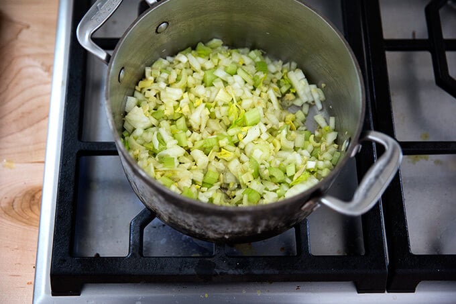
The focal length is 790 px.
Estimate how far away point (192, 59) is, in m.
0.895
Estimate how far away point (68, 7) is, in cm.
92.0
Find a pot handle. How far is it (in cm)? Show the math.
Location: (370, 178)
Edges: (345, 213), (396, 141)
Span in the image = sqrt((396 - 345)**2 + (213 - 141)**2) = 88 px
Real span ~ 8.0 cm
Distance from the camera = focal length * real span / span in the image = 790 * 8.0 / 88 = 71.8 cm
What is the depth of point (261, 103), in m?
0.873
